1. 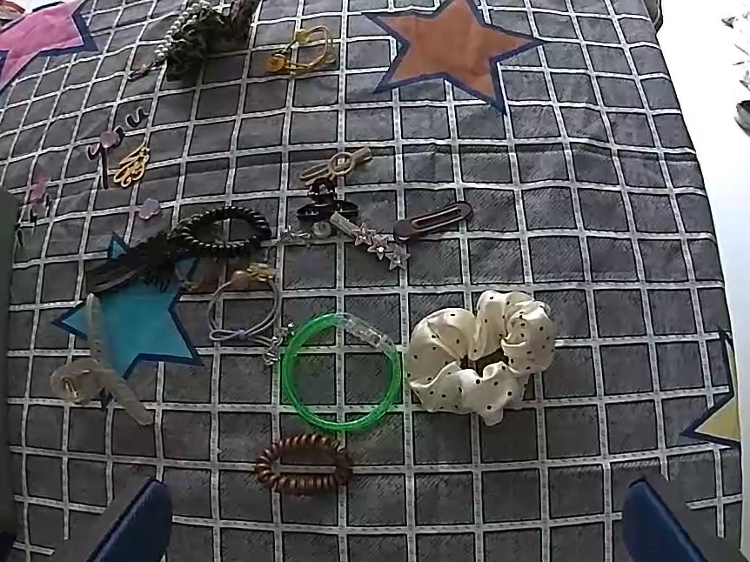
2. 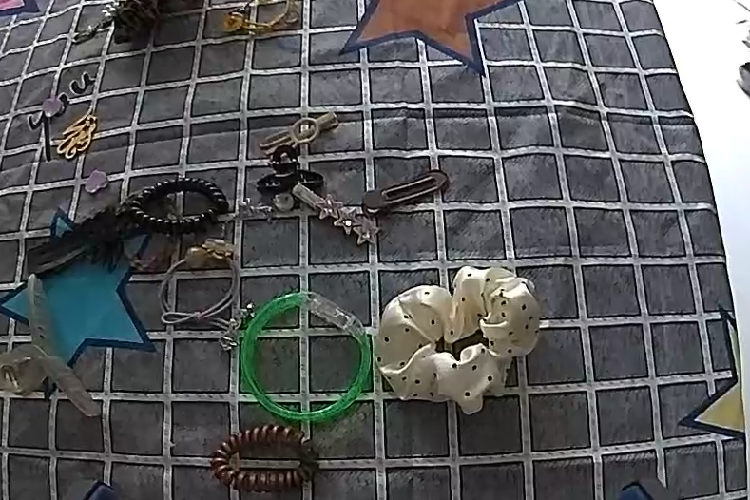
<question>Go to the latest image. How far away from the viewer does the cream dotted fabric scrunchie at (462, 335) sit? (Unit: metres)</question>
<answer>0.330 metres from the camera.</answer>
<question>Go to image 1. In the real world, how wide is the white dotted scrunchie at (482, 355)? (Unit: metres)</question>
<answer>My estimate is 0.087 metres.</answer>
